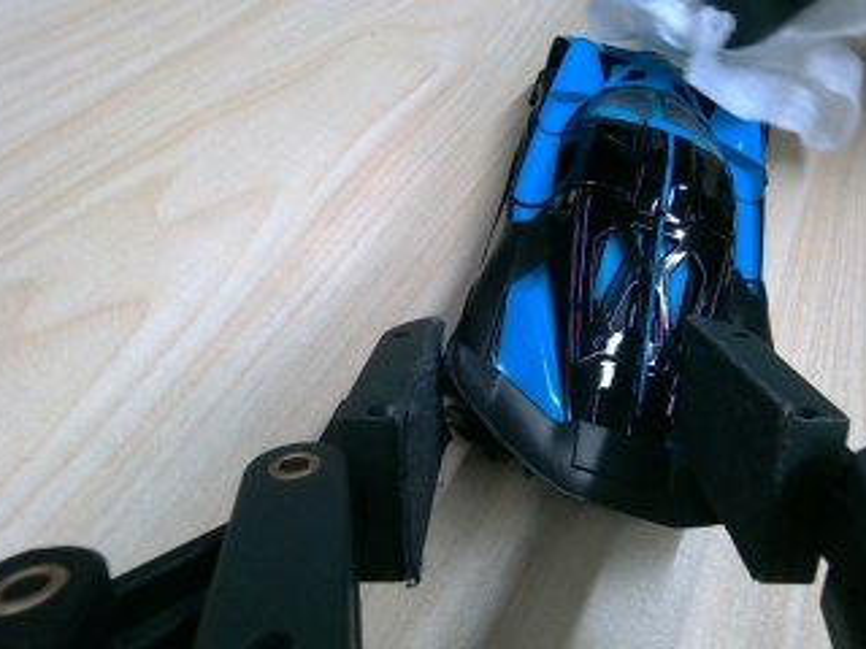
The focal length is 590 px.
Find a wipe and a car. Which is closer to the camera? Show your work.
Wipe: pixel (783, 82), depth ≈ 16.9 cm
Car: pixel (623, 252), depth ≈ 10.3 cm
Comparison: 10.3 < 16.9
Closer to the camera: car
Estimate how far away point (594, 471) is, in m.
0.088
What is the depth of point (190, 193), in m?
0.145
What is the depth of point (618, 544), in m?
0.120
